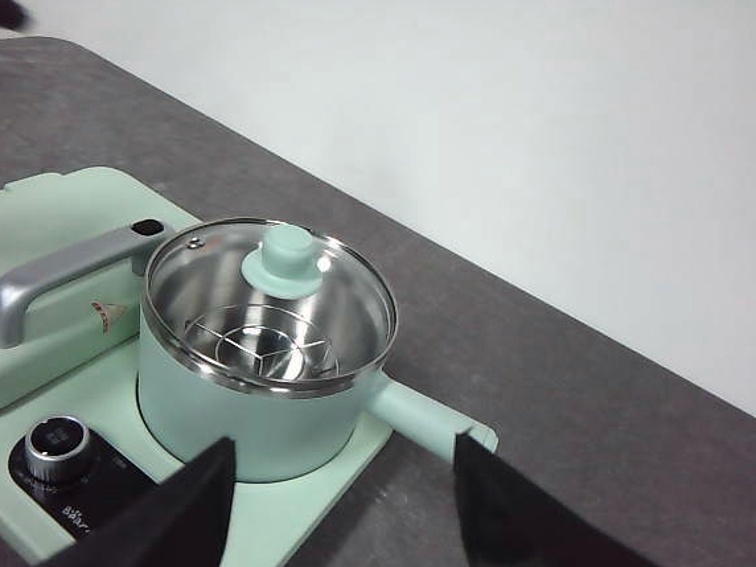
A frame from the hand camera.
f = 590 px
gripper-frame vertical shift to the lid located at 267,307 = 8 centimeters down
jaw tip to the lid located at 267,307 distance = 31 centimeters
